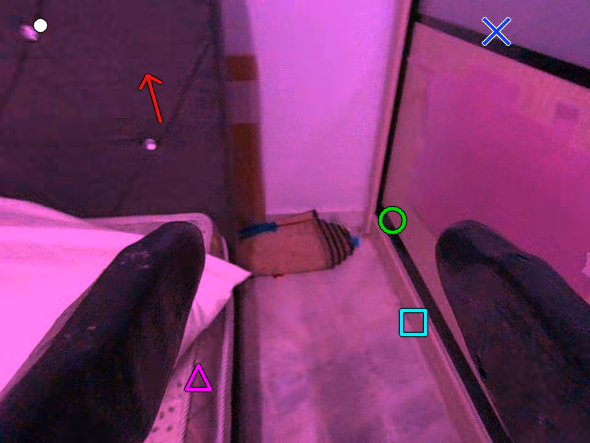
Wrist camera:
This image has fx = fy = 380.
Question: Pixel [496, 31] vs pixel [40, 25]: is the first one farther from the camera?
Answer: yes

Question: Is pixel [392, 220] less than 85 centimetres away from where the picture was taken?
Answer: no

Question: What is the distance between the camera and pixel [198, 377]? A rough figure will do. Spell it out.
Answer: forty-five centimetres

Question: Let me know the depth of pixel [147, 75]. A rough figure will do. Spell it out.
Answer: sixty-one centimetres

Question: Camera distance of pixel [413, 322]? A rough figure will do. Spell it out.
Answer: ninety-eight centimetres

